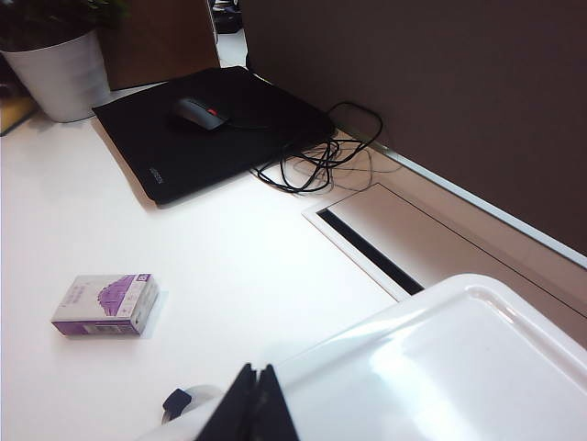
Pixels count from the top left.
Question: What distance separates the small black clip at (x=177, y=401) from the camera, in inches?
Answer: 11.9 inches

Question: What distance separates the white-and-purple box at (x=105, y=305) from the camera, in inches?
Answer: 14.5 inches

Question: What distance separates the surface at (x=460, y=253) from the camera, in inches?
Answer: 16.2 inches

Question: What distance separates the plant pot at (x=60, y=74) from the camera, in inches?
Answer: 27.9 inches

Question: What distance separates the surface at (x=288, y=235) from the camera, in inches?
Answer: 18.1 inches

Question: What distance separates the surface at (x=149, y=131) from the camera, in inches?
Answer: 25.3 inches

